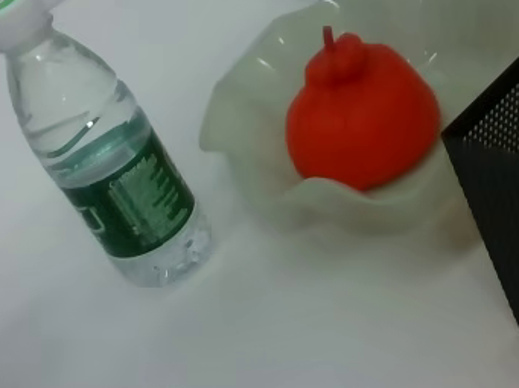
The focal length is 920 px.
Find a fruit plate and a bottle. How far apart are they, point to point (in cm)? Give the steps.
Fruit plate: pixel (460, 12), depth ~ 54.2 cm
Bottle: pixel (85, 127), depth ~ 45.6 cm
Difference in the image plane ~ 21.7 cm
Depth difference = 54.2 - 45.6 = 8.6 cm
Distance = sqrt(difference in the image plane**2 + depth difference**2) = sqrt(21.7**2 + 8.6**2) = 23.3 cm
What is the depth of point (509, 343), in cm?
38.4
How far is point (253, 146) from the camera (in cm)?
51.0
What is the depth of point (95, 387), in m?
0.473
